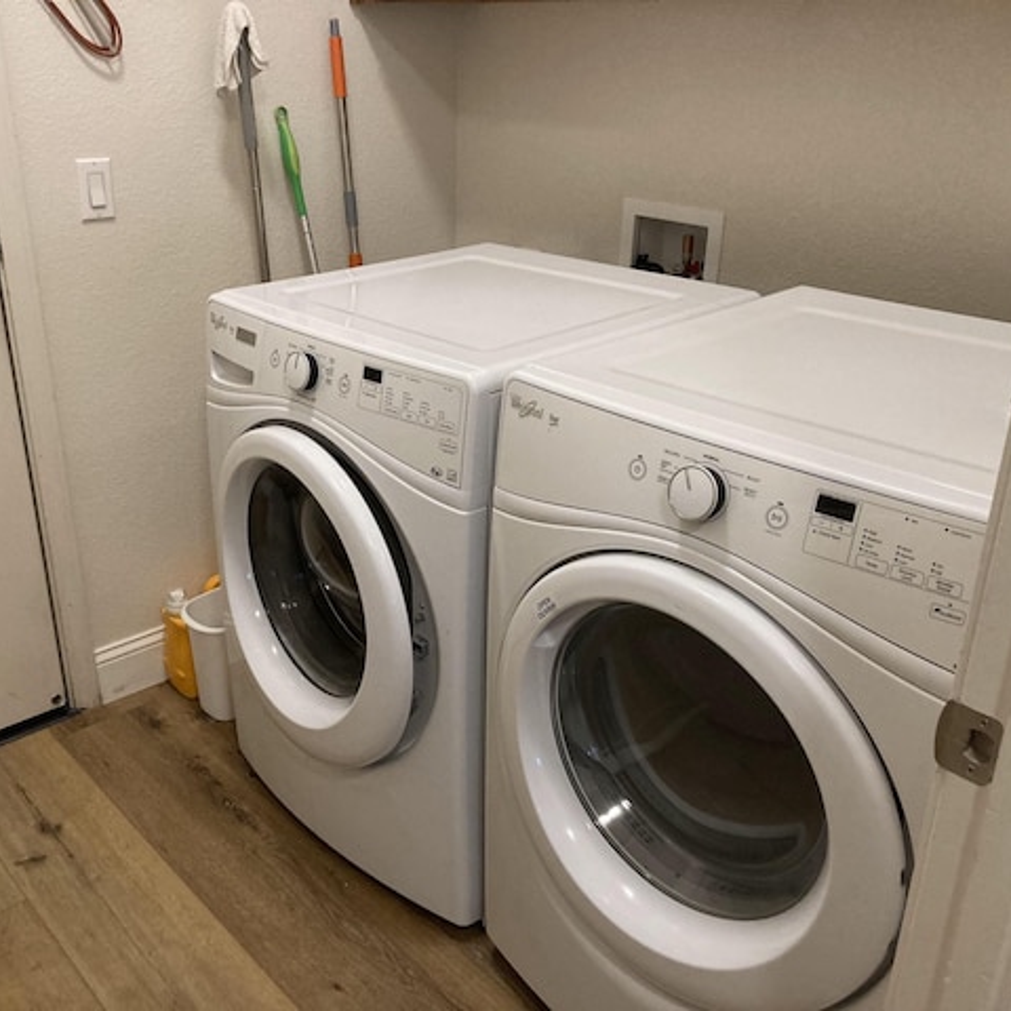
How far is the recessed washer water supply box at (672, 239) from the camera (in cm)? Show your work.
Edge pixels: (621, 231), (721, 247)
Actual span ~ 19.6 cm
Span in the image = sqrt((721 - 621)**2 + (247 - 231)**2) = 101 px
Focal length ~ 1070 px
Depth = focal length * actual span / span in the image = 1070 * 19.6 / 101 = 207.6 cm
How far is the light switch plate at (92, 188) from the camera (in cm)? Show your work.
Edge pixels: (92, 157), (98, 220)
Actual span ~ 11.2 cm
Span in the image = sqrt((98 - 92)**2 + (220 - 157)**2) = 63 px
Depth = focal length * actual span / span in the image = 1070 * 11.2 / 63 = 190.2 cm
